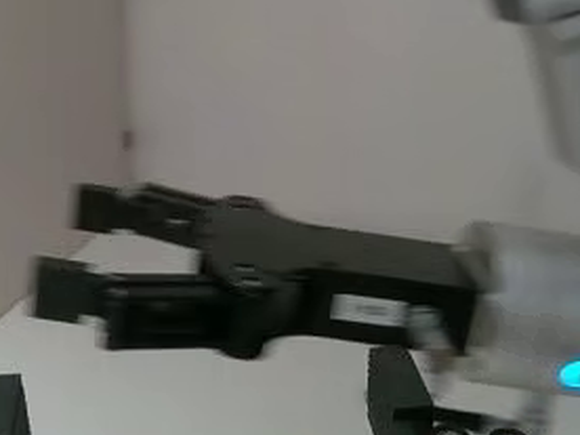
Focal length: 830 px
(1) Depth check: which is nearer the camera, the spot at pixel x=436, y=133 or the spot at pixel x=70, y=320?
Solution: spot at pixel x=70, y=320
(2) What is the true 3D distance from the spot at pixel x=70, y=320 to the spot at pixel x=38, y=341, in m?
Solution: 0.362
(3) Is the spot at pixel x=38, y=341 nearer the camera than the spot at pixel x=402, y=381, or is it the reverse?
Solution: spot at pixel x=402, y=381
(4) Estimate the distance between the camera and the spot at pixel x=469, y=51. Give it in m.
Solution: 0.774
(5) how far away is the spot at pixel x=436, y=133 from the spot at pixel x=177, y=158
Give it in m.
Solution: 0.259
(6) I'd like the distance from the camera to the spot at pixel x=221, y=421. Give it in m.
Solution: 0.555
